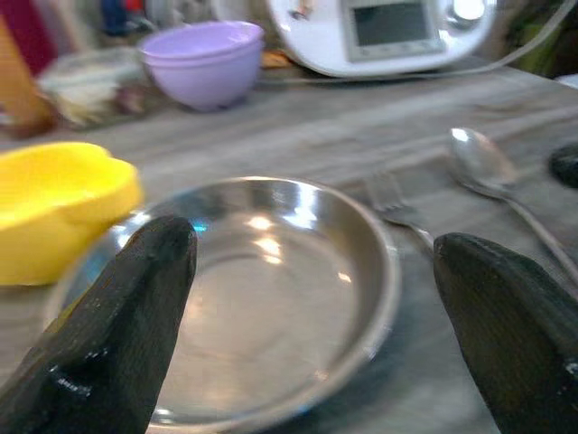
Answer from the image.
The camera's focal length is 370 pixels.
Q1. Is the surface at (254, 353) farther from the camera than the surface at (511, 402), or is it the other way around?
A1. The surface at (254, 353)

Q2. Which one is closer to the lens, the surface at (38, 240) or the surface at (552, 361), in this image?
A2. The surface at (552, 361)

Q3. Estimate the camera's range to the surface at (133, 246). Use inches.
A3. Roughly 3.2 inches

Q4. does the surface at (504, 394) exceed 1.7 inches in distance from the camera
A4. Yes

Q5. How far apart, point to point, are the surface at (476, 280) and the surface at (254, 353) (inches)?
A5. Roughly 4.7 inches

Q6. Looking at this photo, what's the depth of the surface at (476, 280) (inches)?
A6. Roughly 3.2 inches

